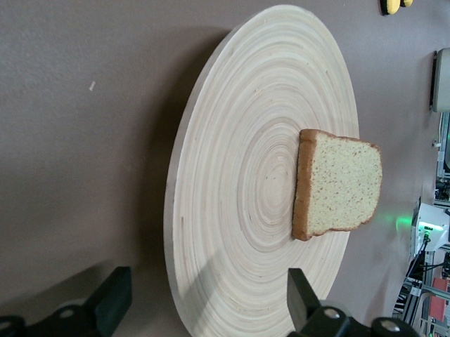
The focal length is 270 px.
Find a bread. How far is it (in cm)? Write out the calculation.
Position in the image: (339, 173)
Endpoints: (334, 229), (342, 137)
Apparent size = √((342 - 334)² + (229 - 137)²) = 92 px
Physical size ≈ 10.3 cm
Depth = focal length × physical size / apparent size = 270 × 10.3 / 92 = 30.2 cm
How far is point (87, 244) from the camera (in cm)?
14.3
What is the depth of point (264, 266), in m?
0.25
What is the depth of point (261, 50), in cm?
19.3
